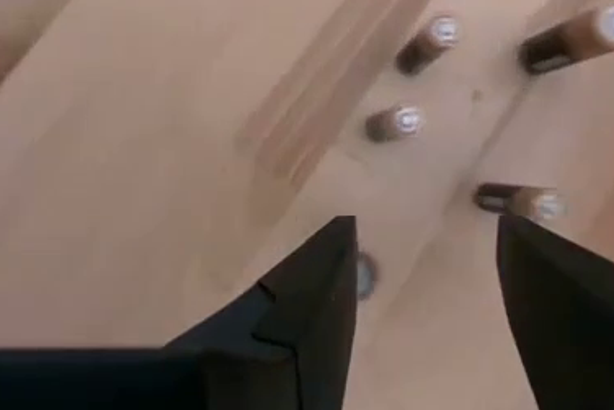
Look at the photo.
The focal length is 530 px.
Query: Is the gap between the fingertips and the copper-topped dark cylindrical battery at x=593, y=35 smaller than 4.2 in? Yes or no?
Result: yes
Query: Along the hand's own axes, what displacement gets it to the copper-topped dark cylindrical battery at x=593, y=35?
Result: right by 1.9 in, up by 1.3 in, forward by 1.9 in
